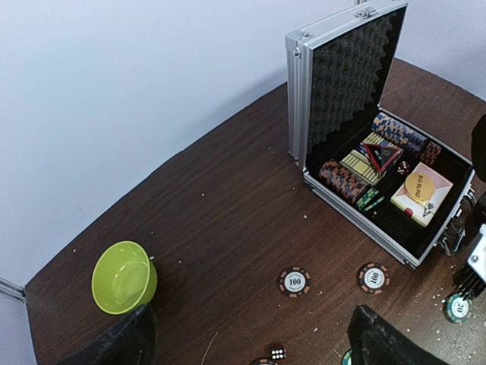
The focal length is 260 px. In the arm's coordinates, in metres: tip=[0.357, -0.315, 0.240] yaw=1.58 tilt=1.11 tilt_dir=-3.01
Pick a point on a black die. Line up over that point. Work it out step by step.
Black die: pixel (277, 353)
Where the gripper would land: (296, 347)
Gap right in the picture ~ -0.022 m
Gap up in the picture ~ -0.007 m
Picture right, in the arm's axes = (cos(yaw), sin(yaw)) = (cos(1.58), sin(1.58)) = (-0.009, 1.000)
Picture up, in the arm's axes = (-sin(yaw), cos(yaw)) = (-1.000, -0.009)
Move = gap right * picture right + gap up * picture up = -0.022 * (-0.009, 1.000) + (-0.007) * (-1.000, -0.009) = (0.007, -0.022) m
Target = tip + move = (0.357, -0.315) + (0.007, -0.022) = (0.364, -0.337) m
Distance to move = sqrt(0.007**2 + (-0.022)**2) = 0.023 m
Lined up before moving (within 0.02 m)? 0.023 >= 0.02, so no
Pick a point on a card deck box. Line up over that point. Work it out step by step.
Card deck box: pixel (428, 210)
Where the gripper would land: (296, 347)
Gap right in the picture ~ 0.200 m
Gap up in the picture ~ 0.144 m
Picture right, in the arm's axes = (cos(yaw), sin(yaw)) = (cos(1.58), sin(1.58)) = (-0.009, 1.000)
Picture up, in the arm's axes = (-sin(yaw), cos(yaw)) = (-1.000, -0.009)
Move = gap right * picture right + gap up * picture up = 0.200 * (-0.009, 1.000) + 0.144 * (-1.000, -0.009) = (-0.146, 0.199) m
Target = tip + move = (0.357, -0.315) + (-0.146, 0.199) = (0.211, -0.116) m
Distance to move = sqrt((-0.146)**2 + 0.199**2) = 0.247 m
Lined up before moving (within 0.02 m)? 0.247 >= 0.02, so no
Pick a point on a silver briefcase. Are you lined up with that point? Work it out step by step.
Silver briefcase: pixel (345, 84)
Where the gripper would land: (296, 347)
Gap right in the picture ~ 0.110 m
Gap up in the picture ~ 0.284 m
Picture right, in the arm's axes = (cos(yaw), sin(yaw)) = (cos(1.58), sin(1.58)) = (-0.009, 1.000)
Picture up, in the arm's axes = (-sin(yaw), cos(yaw)) = (-1.000, -0.009)
Move = gap right * picture right + gap up * picture up = 0.110 * (-0.009, 1.000) + 0.284 * (-1.000, -0.009) = (-0.285, 0.107) m
Target = tip + move = (0.357, -0.315) + (-0.285, 0.107) = (0.072, -0.208) m
Distance to move = sqrt((-0.285)**2 + 0.107**2) = 0.304 m
Lined up (within 0.02 m)? 0.304 >= 0.02, so no
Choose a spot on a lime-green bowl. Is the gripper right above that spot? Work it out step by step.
Lime-green bowl: pixel (124, 277)
Where the gripper would land: (296, 347)
Gap right in the picture ~ -0.264 m
Gap up in the picture ~ 0.097 m
Picture right, in the arm's axes = (cos(yaw), sin(yaw)) = (cos(1.58), sin(1.58)) = (-0.009, 1.000)
Picture up, in the arm's axes = (-sin(yaw), cos(yaw)) = (-1.000, -0.009)
Move = gap right * picture right + gap up * picture up = -0.264 * (-0.009, 1.000) + 0.097 * (-1.000, -0.009) = (-0.095, -0.265) m
Target = tip + move = (0.357, -0.315) + (-0.095, -0.265) = (0.262, -0.580) m
Distance to move = sqrt((-0.095)**2 + (-0.265)**2) = 0.282 m
Lined up (within 0.02 m)? 0.282 >= 0.02, so no
